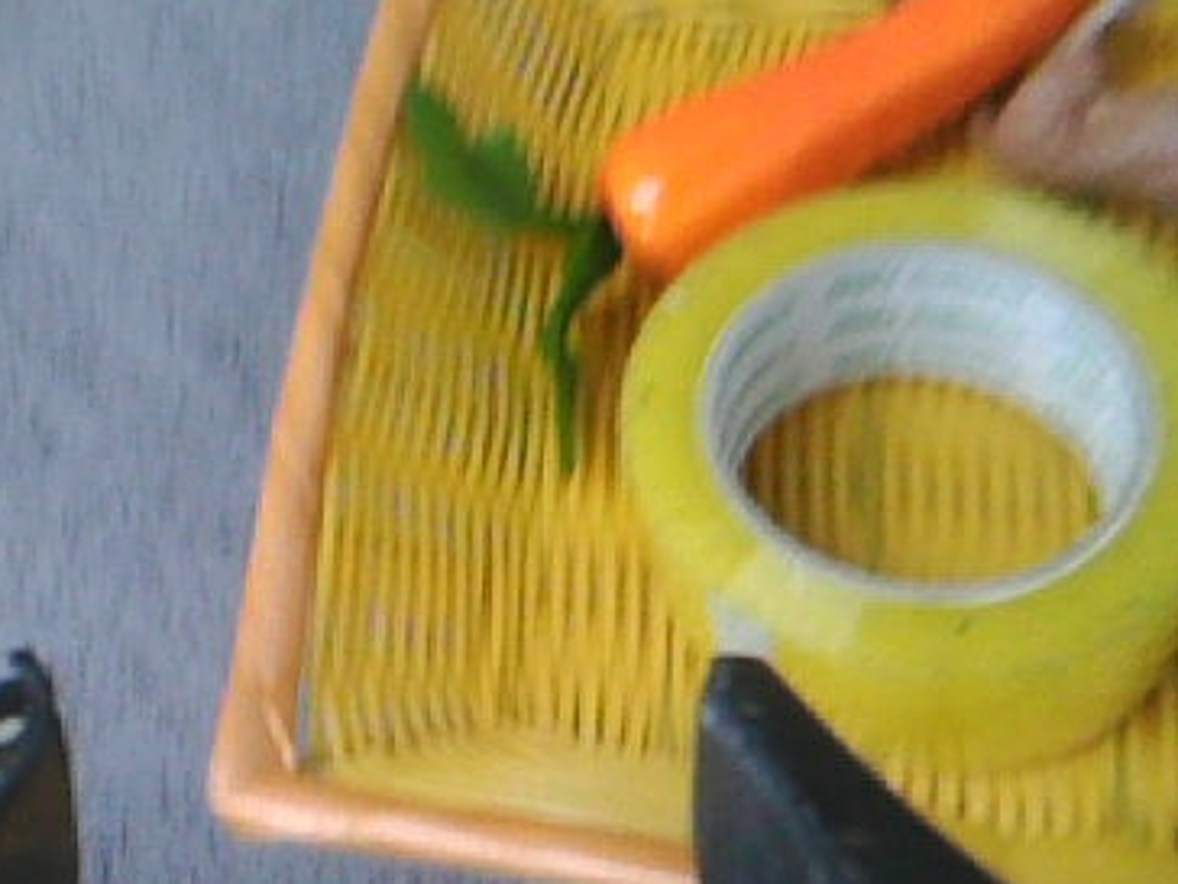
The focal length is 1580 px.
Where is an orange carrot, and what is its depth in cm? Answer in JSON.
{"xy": [778, 137], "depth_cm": 36.6}
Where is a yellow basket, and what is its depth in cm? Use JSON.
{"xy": [467, 671], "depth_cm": 33.4}
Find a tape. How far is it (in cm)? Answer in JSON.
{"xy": [985, 286], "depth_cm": 31.9}
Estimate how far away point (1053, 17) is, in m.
0.368
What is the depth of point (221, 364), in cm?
42.5
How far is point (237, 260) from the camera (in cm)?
44.4
